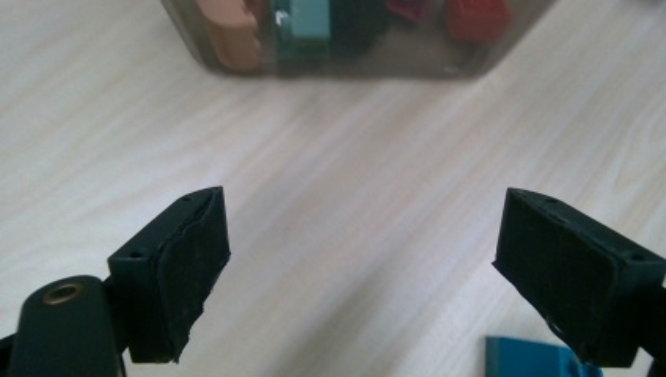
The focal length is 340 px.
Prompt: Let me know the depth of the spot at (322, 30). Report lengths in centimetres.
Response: roughly 17.6 centimetres

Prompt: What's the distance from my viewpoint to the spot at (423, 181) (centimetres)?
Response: roughly 19.3 centimetres

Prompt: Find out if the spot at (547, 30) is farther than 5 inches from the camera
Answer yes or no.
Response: yes

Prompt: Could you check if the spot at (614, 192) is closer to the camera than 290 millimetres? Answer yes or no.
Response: yes

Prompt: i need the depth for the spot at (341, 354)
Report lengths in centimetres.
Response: roughly 15.7 centimetres

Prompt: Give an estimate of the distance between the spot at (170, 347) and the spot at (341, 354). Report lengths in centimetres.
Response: roughly 10.8 centimetres

